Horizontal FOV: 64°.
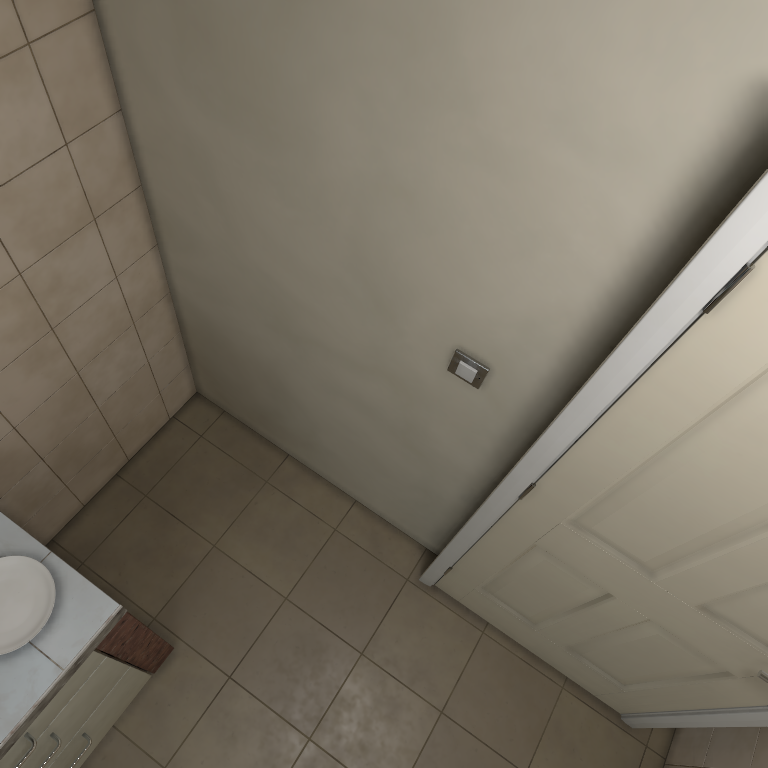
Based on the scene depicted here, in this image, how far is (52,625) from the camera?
4.207ft

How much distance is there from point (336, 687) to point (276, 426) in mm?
943

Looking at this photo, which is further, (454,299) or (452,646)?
(452,646)

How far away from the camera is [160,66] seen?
1223mm

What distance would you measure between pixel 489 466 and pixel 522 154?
924mm

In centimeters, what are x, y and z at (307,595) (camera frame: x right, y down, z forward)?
(-27.9, 77.0, 222.1)

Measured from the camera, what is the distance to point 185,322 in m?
2.097

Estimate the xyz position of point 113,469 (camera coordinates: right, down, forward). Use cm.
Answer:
(-102.4, 32.4, 230.8)

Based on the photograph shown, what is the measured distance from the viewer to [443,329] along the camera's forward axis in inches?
52.05

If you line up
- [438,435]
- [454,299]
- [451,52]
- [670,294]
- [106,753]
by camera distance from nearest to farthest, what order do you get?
[670,294] < [451,52] < [454,299] < [438,435] < [106,753]

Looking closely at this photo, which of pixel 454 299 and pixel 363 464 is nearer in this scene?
pixel 454 299

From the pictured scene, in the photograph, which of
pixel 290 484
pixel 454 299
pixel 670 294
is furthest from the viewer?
pixel 290 484

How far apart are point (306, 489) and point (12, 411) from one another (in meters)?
1.095

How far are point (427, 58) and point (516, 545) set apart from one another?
1.220 meters

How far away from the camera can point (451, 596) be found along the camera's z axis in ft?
7.476

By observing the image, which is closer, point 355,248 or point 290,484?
point 355,248

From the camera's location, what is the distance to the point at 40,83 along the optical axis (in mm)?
1194

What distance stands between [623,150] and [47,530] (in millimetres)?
2162

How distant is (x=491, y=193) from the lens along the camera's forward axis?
994mm

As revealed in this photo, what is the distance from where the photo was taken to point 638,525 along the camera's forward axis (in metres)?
1.258

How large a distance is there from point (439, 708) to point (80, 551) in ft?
4.538

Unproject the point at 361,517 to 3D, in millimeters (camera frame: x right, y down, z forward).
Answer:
(-88, 524, 2392)

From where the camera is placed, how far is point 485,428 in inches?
59.59
